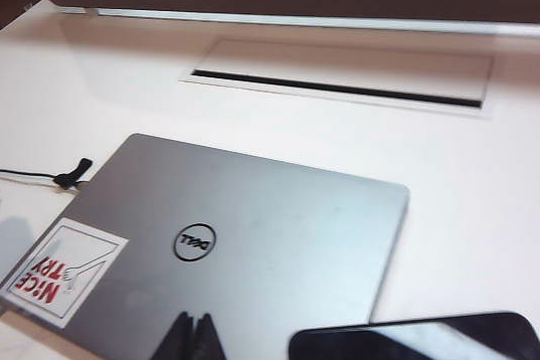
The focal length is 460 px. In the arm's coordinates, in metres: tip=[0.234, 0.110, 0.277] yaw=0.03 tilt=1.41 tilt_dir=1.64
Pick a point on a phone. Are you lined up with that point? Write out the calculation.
Phone: pixel (426, 358)
Where the gripper would land if it went straight down: below the image
Offset right in the image ≈ 0.087 m
Offset up in the image ≈ 0.097 m
Image right, in the arm's axes = (cos(yaw), sin(yaw)) = (cos(0.03), sin(0.03)) = (1.000, 0.030)
Image up, in the arm's axes = (-sin(yaw), cos(yaw)) = (-0.030, 1.000)
Move = offset right * image right + offset up * image up = 0.087 * (1.000, 0.030) + 0.097 * (-0.030, 1.000) = (0.084, 0.100) m
New position = tip + move = (0.234, 0.110) + (0.084, 0.100) = (0.318, 0.210) m
Distance to move = sqrt(0.084^2 + 0.100^2) = 0.131 m
Lined up (within 0.02 m)? 0.131 >= 0.02, so no
